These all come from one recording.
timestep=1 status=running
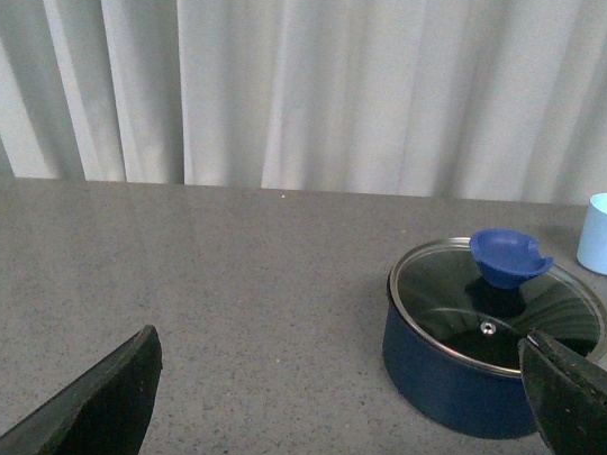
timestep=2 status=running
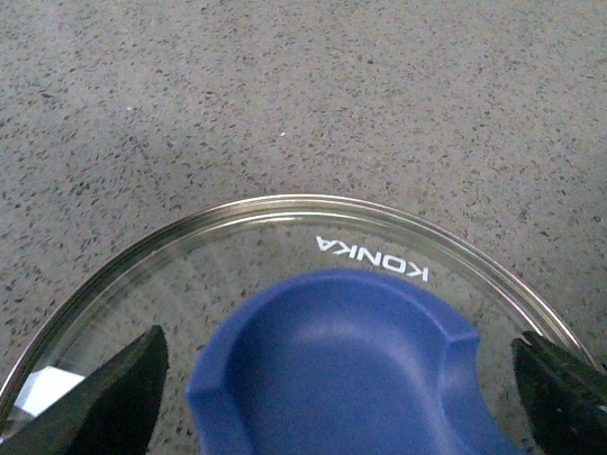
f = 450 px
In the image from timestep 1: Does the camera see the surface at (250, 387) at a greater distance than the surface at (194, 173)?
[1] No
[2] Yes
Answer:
[1] No
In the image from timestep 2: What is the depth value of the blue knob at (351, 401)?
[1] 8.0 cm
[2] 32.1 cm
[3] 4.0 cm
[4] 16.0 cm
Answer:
[1] 8.0 cm
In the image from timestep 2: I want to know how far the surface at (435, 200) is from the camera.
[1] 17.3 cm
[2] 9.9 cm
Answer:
[1] 17.3 cm
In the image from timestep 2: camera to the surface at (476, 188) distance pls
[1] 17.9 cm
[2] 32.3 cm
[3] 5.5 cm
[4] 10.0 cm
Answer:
[1] 17.9 cm
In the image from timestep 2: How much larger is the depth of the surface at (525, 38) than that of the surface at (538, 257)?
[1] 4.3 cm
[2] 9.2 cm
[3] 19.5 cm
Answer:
[2] 9.2 cm
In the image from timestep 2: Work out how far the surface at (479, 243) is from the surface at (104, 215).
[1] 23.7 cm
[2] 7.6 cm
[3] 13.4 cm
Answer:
[3] 13.4 cm
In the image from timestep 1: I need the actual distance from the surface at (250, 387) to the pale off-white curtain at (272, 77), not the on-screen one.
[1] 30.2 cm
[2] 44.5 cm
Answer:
[2] 44.5 cm
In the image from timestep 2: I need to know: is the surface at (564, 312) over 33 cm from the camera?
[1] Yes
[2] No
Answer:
[2] No
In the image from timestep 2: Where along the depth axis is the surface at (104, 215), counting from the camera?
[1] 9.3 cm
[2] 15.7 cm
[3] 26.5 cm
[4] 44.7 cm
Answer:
[2] 15.7 cm
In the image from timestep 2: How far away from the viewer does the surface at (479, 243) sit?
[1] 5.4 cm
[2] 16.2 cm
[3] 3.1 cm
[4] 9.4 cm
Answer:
[2] 16.2 cm
